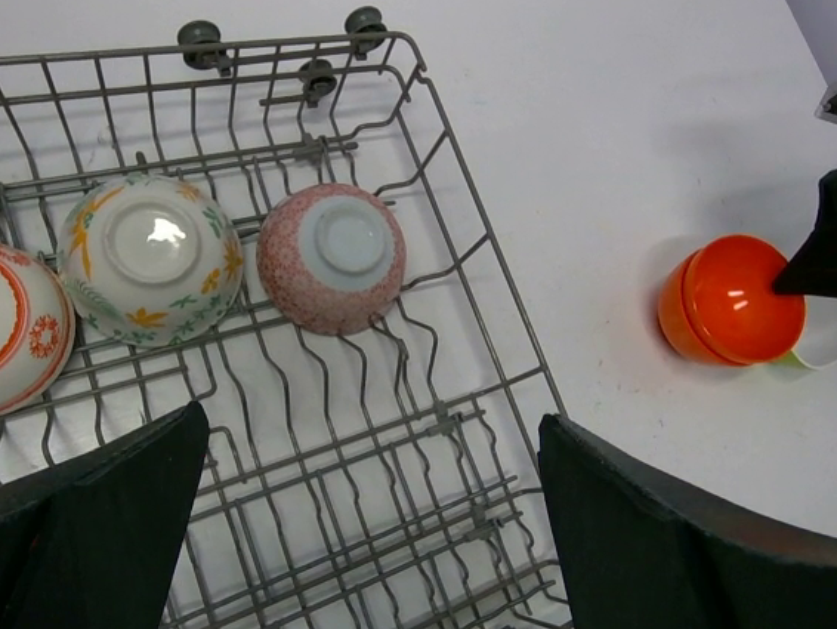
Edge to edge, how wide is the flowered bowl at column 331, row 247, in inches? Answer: 4.2 inches
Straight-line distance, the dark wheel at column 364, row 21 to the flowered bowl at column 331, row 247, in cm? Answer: 17.3 centimeters
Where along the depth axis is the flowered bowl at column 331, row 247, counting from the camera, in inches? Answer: 15.5 inches
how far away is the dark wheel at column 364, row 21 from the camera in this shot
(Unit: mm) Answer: 418 millimeters
